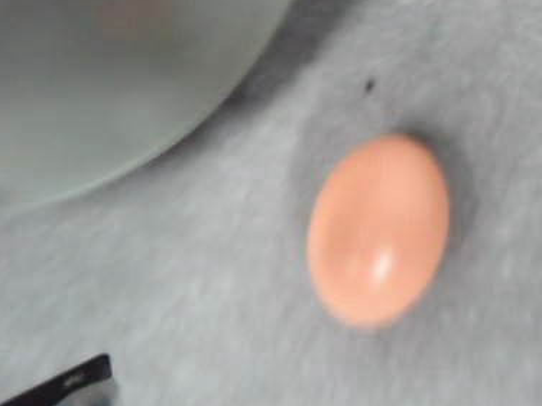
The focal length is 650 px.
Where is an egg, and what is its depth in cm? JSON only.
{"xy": [380, 216], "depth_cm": 19.6}
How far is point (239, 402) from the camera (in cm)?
23.3
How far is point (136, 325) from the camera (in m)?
0.24
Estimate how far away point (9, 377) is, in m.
0.24
